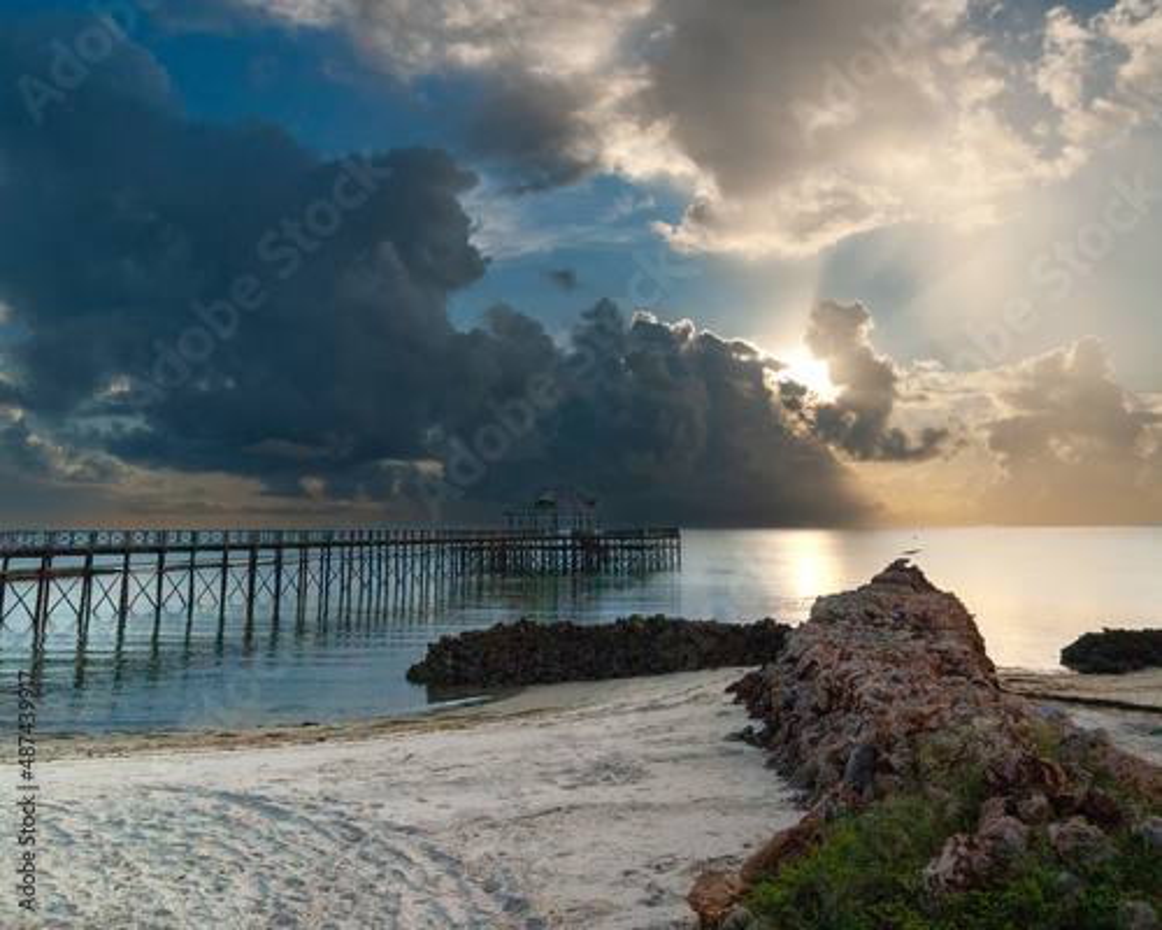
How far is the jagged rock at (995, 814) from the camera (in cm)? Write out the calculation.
Edge pixels: (996, 796), (996, 836)
Actual size ≈ 26.8 cm
Size in the image = 836 - 796 = 40 px
Focal length ≈ 730 px
Distance = focal length · actual size / size in the image = 730 · 26.8 / 40 = 489.1 cm
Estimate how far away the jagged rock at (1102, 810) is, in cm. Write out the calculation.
Edge pixels: (1081, 801), (1125, 823)
Actual size ≈ 30.9 cm
Size in the image = √((1125 - 1081)² + (823 - 801)²) = 49 px
Distance = focal length · actual size / size in the image = 730 · 30.9 / 49 = 460.3 cm
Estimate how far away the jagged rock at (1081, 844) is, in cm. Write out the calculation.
Edge pixels: (1050, 840), (1110, 840)
Actual size ≈ 35.0 cm
Size in the image = 1110 - 1050 = 60 px
Distance = focal length · actual size / size in the image = 730 · 35.0 / 60 = 425.8 cm
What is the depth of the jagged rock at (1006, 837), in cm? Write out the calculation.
Edge pixels: (978, 833), (1029, 833)
Actual size ≈ 31.2 cm
Size in the image = 1029 - 978 = 51 px
Distance = focal length · actual size / size in the image = 730 · 31.2 / 51 = 446.6 cm
